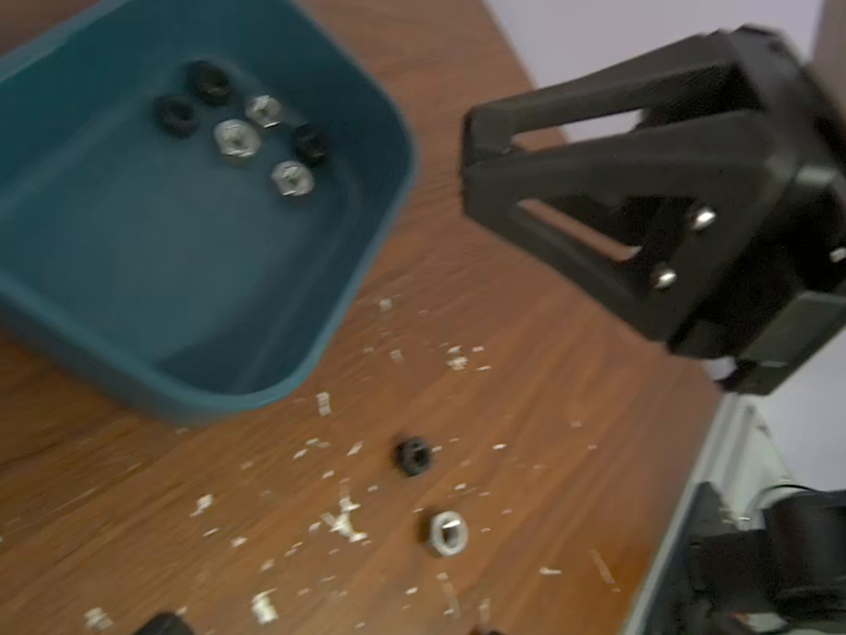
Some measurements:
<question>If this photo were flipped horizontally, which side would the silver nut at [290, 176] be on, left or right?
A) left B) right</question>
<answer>B</answer>
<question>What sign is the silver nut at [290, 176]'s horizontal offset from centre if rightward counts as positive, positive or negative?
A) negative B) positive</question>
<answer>A</answer>
